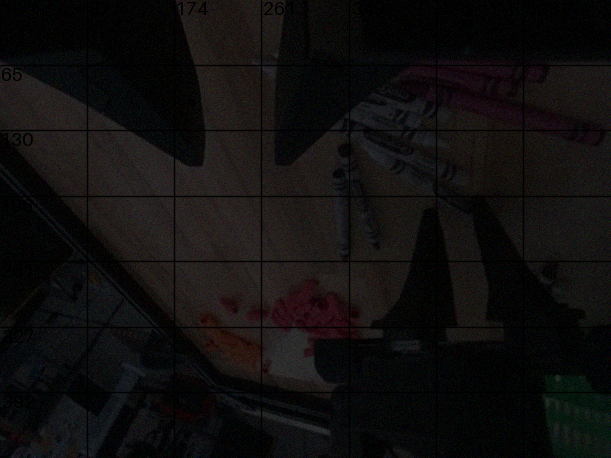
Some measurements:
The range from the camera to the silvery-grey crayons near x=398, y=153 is 236 mm.
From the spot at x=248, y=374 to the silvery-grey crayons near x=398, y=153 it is 490 mm.
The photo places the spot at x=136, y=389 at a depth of 3742 mm.
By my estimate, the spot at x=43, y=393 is 3427 mm from the camera.
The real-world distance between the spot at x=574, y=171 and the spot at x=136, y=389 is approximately 4155 mm.
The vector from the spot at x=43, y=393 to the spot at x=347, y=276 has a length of 4030 mm.
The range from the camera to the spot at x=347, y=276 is 355 mm.
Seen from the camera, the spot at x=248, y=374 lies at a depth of 632 mm.
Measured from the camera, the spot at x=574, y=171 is 220 mm away.
